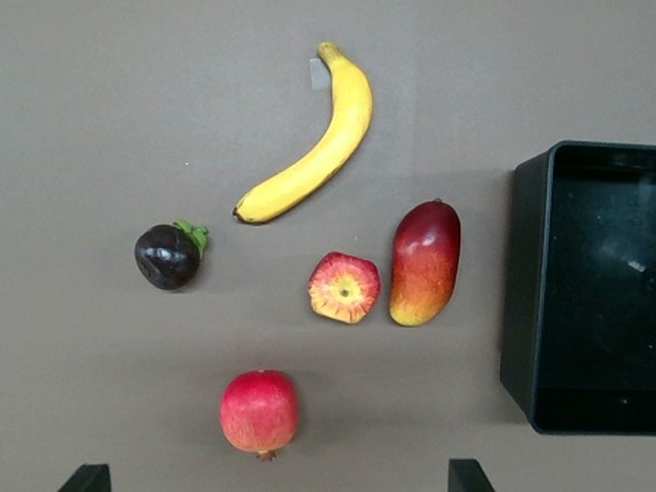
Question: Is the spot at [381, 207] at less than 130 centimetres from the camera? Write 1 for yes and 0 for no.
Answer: 1

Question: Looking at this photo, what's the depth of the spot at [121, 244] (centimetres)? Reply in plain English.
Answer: Measured from the camera, the spot at [121, 244] is 57.1 centimetres away.

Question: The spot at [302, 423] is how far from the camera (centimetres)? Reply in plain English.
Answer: The scene depth at the spot at [302, 423] is 58.8 centimetres.

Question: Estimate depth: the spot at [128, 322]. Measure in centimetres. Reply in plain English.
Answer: The scene depth at the spot at [128, 322] is 57.7 centimetres.

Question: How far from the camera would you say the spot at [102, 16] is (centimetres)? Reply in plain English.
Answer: The distance between the lens and the spot at [102, 16] is 55.3 centimetres.

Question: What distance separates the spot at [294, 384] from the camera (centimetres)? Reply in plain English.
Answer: From the lens, the spot at [294, 384] is about 58.5 centimetres away.

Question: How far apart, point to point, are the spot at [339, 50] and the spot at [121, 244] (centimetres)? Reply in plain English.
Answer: The direct distance between the spot at [339, 50] and the spot at [121, 244] works out to 28.8 centimetres.

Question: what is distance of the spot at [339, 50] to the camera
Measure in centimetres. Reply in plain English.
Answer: In camera coordinates, the spot at [339, 50] has a depth of 54.9 centimetres.

